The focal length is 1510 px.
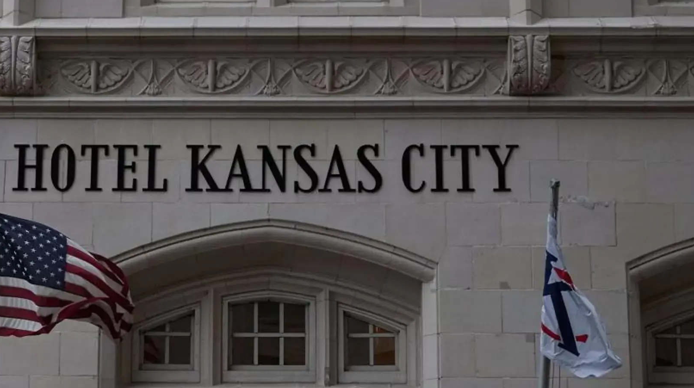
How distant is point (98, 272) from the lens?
12716mm

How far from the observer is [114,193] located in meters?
13.9

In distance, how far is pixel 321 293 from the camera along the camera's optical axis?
14.3 m

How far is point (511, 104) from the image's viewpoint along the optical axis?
14163 millimetres

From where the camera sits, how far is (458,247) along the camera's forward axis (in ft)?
45.4

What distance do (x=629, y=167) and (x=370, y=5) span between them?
2902mm

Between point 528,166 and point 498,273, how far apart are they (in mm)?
1057

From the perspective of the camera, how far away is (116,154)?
14.0 meters

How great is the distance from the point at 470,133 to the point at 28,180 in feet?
13.6

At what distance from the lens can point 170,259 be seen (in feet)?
45.5

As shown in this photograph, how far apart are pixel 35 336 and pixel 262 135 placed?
2825 millimetres

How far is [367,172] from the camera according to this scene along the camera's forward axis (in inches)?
554

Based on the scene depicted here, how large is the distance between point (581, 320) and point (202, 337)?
12.3 ft

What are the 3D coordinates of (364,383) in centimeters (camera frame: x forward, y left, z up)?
(1416, -17, -178)

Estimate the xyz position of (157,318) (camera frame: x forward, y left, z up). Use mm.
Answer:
(14252, 1798, -1186)

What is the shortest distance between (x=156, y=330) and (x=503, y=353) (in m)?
3.30

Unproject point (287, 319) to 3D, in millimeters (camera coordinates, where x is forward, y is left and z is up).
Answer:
(14358, 562, -1198)

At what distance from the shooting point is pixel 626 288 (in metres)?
13.8
